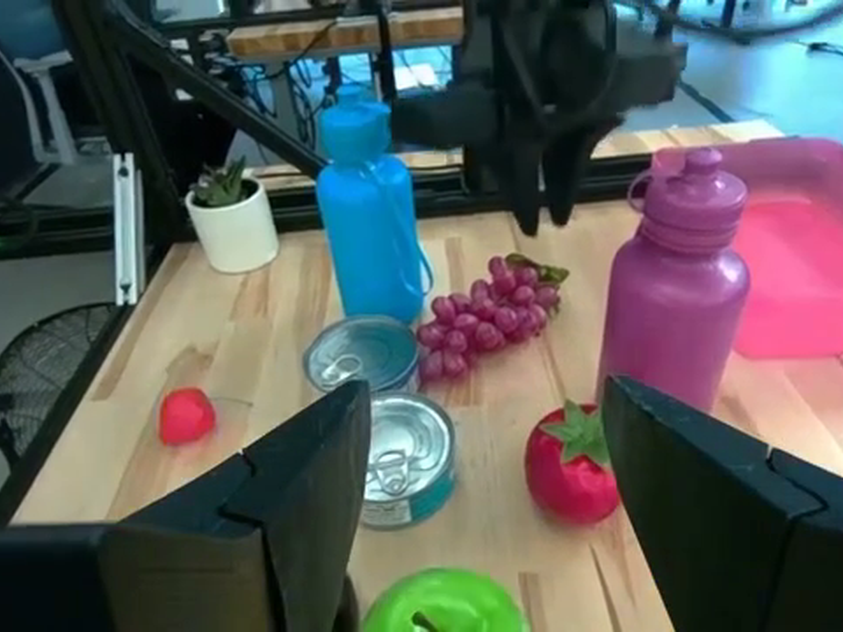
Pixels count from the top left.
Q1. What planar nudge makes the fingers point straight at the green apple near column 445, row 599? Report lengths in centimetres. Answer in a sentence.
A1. Translate 1.1cm to the left and 14.3cm down.

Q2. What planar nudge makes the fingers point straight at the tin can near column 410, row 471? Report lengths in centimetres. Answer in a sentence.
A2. Translate 3.2cm to the left and 15.3cm down.

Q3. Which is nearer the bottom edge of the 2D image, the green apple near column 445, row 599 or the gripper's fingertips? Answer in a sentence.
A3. The green apple near column 445, row 599 is closer to the bottom edge than the gripper's fingertips.

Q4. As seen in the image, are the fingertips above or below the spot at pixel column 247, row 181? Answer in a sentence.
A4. The fingertips appear below the spot at pixel column 247, row 181 in the image.

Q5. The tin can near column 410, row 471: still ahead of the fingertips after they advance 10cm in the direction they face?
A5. yes

